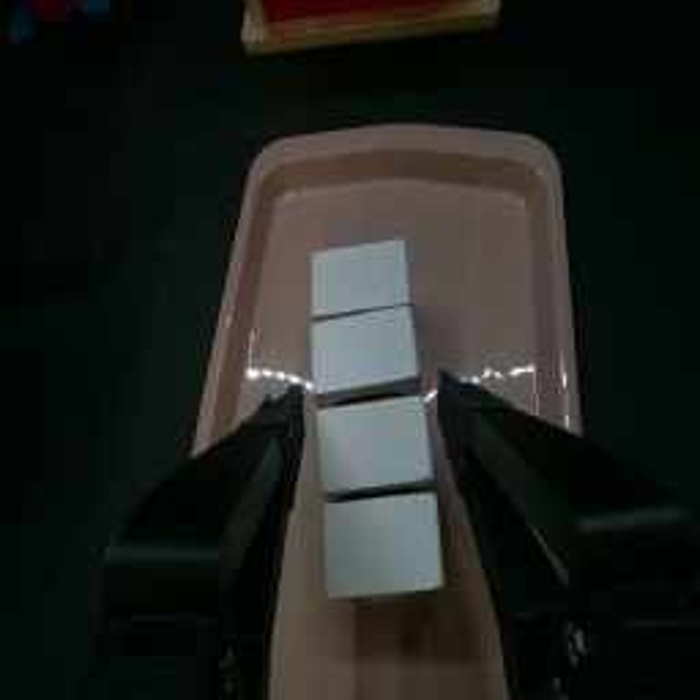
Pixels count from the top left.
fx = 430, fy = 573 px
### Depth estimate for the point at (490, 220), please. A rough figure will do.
The distance from the camera to the point at (490, 220) is 0.20 m.

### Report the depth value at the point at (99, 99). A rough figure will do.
In camera coordinates, the point at (99, 99) has a depth of 0.28 m.

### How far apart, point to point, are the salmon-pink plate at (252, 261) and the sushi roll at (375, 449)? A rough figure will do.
The straight-line distance between the salmon-pink plate at (252, 261) and the sushi roll at (375, 449) is 0.11 m.

